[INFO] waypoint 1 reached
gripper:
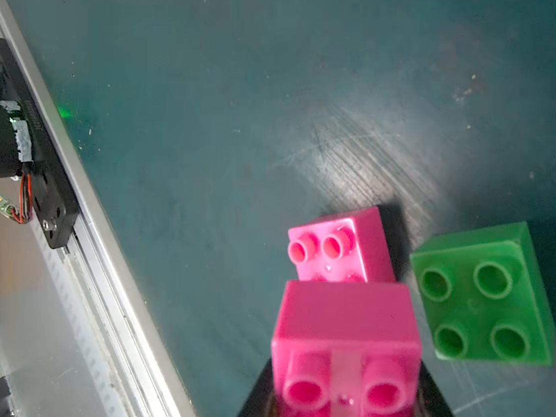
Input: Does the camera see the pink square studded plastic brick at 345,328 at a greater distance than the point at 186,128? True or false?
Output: false
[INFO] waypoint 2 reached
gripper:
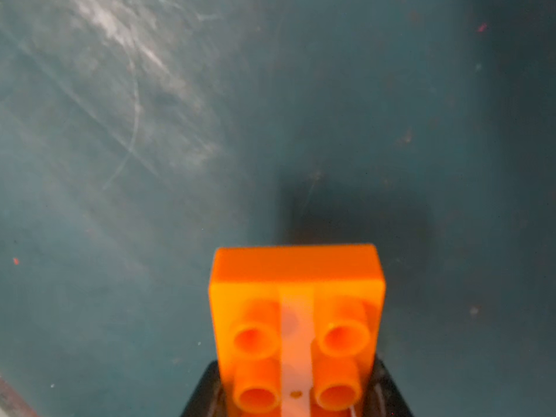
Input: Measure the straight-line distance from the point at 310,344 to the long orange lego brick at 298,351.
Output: about 0.1 in
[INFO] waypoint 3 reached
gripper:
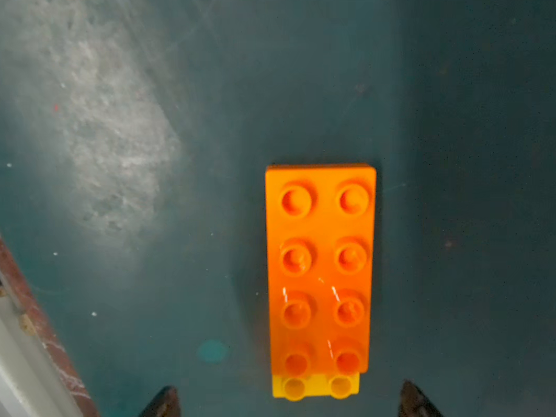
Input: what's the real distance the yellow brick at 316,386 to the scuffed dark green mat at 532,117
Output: about 4.2 in
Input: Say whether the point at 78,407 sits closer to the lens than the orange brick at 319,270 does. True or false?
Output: false
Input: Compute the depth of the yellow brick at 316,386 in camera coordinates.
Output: about 4.7 in
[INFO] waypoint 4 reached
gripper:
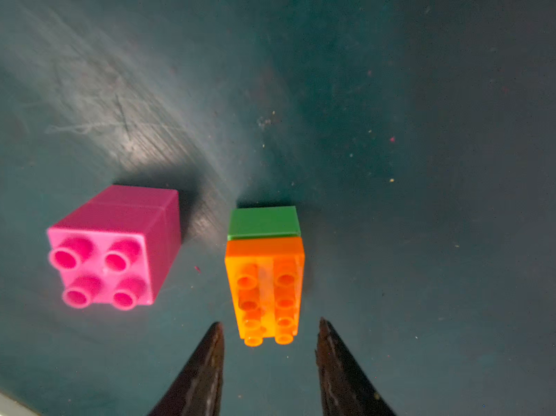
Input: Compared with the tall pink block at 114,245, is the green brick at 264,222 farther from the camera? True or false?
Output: true
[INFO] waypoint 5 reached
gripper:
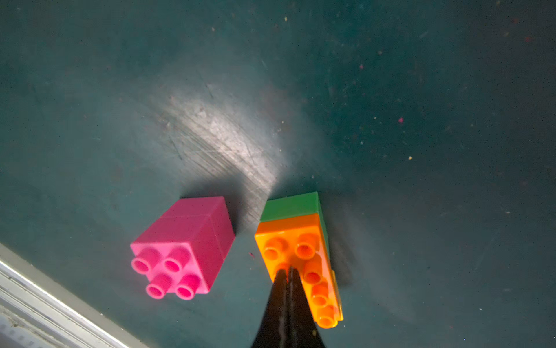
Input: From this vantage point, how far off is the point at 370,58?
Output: about 3.5 in
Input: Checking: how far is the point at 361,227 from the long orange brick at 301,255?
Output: about 2.1 in
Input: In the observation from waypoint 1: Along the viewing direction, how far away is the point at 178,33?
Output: about 7.5 in
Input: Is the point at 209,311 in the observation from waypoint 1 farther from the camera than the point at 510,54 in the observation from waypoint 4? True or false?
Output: true
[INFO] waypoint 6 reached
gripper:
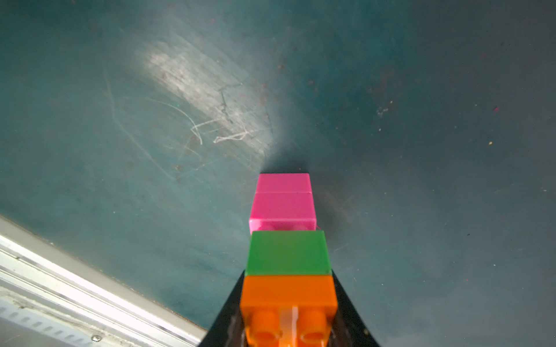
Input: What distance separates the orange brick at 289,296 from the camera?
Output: about 2.7 in
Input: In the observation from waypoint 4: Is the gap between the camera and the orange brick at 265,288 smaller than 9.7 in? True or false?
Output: true
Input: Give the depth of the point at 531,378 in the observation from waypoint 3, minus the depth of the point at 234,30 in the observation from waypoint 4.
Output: 2.6 in
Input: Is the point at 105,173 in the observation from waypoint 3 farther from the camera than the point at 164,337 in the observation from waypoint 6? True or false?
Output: false
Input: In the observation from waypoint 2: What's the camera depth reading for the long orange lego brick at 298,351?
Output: about 3.2 in
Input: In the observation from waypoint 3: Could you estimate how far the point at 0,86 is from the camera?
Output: about 3.8 in
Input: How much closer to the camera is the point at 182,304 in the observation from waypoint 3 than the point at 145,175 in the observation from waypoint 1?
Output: 4.1 in
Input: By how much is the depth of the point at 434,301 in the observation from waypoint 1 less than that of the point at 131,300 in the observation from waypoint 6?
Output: 3.9 in
